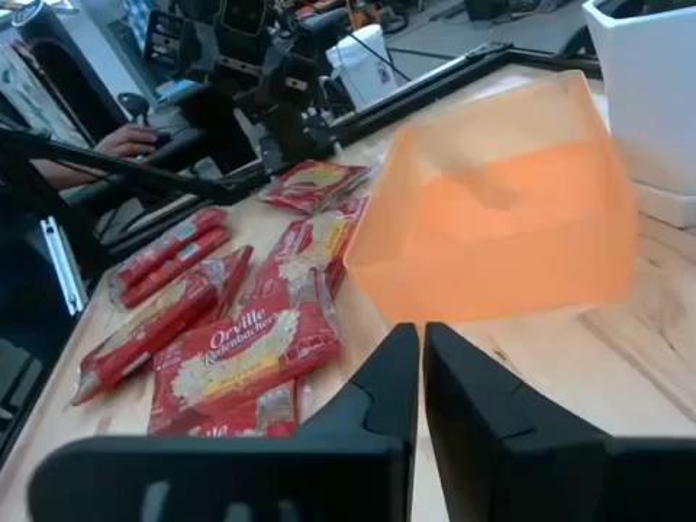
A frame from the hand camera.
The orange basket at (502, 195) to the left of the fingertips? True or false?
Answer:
false
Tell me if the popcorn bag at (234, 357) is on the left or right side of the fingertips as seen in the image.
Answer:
left
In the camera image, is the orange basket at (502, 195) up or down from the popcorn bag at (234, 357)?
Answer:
up
